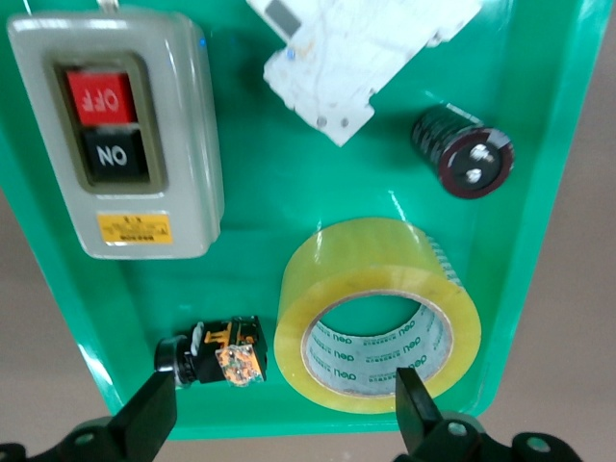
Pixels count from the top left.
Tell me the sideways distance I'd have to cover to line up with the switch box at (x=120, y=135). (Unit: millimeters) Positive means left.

61

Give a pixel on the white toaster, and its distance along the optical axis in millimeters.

Not found

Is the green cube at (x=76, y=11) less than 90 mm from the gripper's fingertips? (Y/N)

Not in the image

